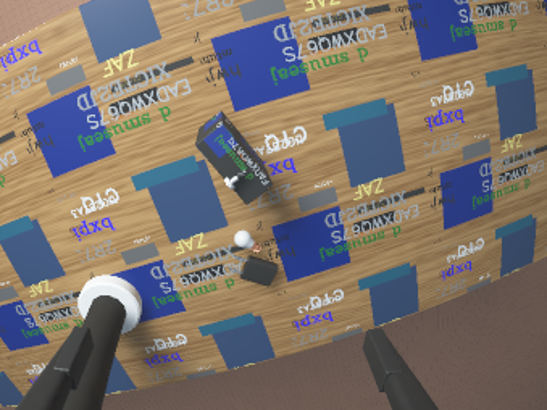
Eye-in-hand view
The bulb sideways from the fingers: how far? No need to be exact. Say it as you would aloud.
Right two centimetres
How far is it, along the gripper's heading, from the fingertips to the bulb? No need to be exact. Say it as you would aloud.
Thirty-one centimetres
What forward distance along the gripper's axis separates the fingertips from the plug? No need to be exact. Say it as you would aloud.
Thirty-two centimetres
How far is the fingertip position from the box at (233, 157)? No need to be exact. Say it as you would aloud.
Twenty-four centimetres
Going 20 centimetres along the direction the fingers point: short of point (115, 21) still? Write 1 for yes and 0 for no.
1
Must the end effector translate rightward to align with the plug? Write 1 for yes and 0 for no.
1
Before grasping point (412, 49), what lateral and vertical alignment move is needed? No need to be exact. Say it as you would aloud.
Right twenty-two centimetres and up thirteen centimetres
